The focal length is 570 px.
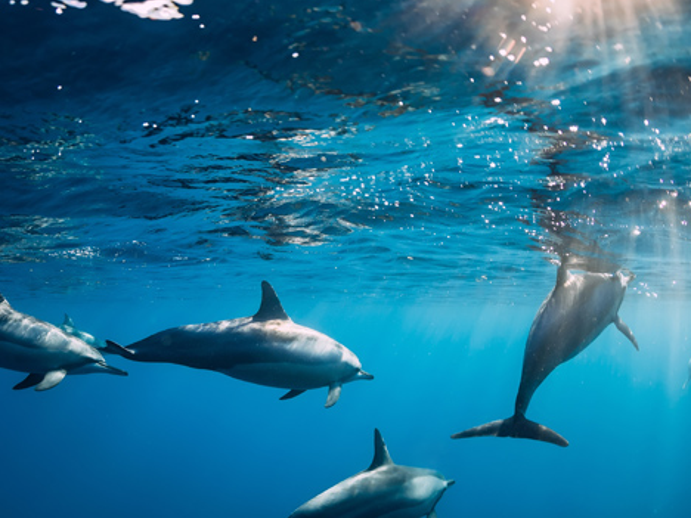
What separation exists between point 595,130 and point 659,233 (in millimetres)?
9885

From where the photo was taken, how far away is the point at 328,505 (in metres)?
5.91

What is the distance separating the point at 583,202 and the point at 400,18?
9.60 meters

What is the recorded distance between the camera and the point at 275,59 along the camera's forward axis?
26.1 feet

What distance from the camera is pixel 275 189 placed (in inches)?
535

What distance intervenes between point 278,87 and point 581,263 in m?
18.4

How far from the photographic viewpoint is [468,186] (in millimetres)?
13699

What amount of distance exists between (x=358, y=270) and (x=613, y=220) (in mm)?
12050

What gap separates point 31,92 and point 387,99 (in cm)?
541

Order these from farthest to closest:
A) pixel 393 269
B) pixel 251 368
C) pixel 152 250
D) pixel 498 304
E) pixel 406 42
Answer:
1. pixel 498 304
2. pixel 393 269
3. pixel 152 250
4. pixel 406 42
5. pixel 251 368

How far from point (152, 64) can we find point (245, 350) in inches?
185

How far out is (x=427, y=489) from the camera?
6.69 metres

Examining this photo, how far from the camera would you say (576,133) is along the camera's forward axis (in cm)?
1092

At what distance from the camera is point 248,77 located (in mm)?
8336

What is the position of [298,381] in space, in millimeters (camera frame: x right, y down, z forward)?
(-503, 1277, 5858)

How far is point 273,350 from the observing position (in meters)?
5.45

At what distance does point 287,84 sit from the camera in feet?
28.3

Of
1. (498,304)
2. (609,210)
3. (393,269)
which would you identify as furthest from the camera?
(498,304)

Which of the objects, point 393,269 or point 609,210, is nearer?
point 609,210

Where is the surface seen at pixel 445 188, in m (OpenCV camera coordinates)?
(2.15, -1.56, 13.80)

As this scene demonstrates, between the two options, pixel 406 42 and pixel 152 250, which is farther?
pixel 152 250

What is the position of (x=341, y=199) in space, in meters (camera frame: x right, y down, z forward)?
(-0.19, -1.43, 14.58)
